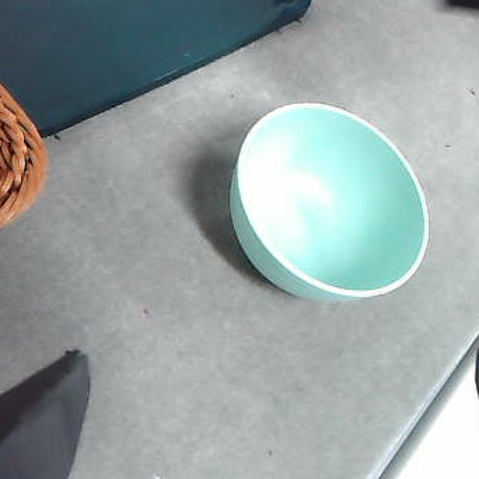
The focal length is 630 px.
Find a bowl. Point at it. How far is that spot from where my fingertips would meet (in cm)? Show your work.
Where the fingertips would meet: pixel (290, 365), depth ≈ 12.3 cm
Bowl: pixel (331, 199), depth ≈ 42.5 cm
Ahead = object depth - fingertip depth = 42.5 - 12.3 = 30.2 cm
Right of the fingertips ≈ 3.0 cm
Down from the fingertips ≈ -3.8 cm
Straight-line distance = √(ahead² + right² + down²) = √(30.2² + 3.0² + (-3.8)²) = 30.6 cm
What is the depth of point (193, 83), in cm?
41.7
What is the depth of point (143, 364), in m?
0.32
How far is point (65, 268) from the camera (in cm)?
32.7
